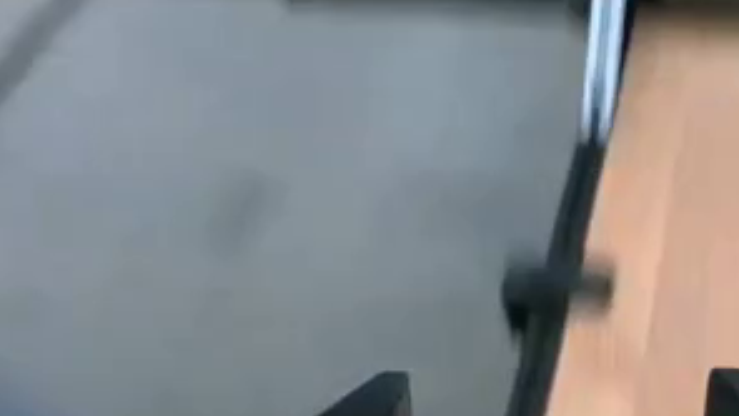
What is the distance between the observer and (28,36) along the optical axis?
211.4 centimetres

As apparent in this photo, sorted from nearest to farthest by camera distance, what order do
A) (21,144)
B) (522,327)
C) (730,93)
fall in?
(522,327) < (730,93) < (21,144)

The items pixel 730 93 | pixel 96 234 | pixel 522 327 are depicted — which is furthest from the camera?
pixel 96 234

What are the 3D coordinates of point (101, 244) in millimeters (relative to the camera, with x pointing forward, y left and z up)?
(1596, 497, -72)

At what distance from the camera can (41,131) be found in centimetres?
185.8

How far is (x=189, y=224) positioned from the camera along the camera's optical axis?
5.188 feet

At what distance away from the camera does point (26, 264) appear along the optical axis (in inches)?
63.07

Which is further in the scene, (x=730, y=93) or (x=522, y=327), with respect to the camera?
(x=730, y=93)

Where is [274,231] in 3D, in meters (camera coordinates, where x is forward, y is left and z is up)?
(1.487, 0.165, -0.045)

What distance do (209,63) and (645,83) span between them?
1464 mm

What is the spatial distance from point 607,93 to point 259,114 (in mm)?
1242

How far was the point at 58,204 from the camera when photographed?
1.693 metres

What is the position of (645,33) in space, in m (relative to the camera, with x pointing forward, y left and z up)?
(0.557, -0.195, 0.123)

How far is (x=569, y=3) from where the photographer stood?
0.569 m

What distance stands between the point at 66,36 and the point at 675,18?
179.7 cm

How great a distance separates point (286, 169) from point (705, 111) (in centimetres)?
113.4

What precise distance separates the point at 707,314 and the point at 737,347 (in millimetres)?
25

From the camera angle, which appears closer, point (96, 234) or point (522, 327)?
point (522, 327)

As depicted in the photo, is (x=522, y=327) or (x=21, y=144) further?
(x=21, y=144)

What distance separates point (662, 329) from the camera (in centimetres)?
41.7

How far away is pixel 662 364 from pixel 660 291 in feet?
0.149

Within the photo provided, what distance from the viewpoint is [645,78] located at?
0.531m

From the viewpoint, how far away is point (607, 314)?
0.431 metres
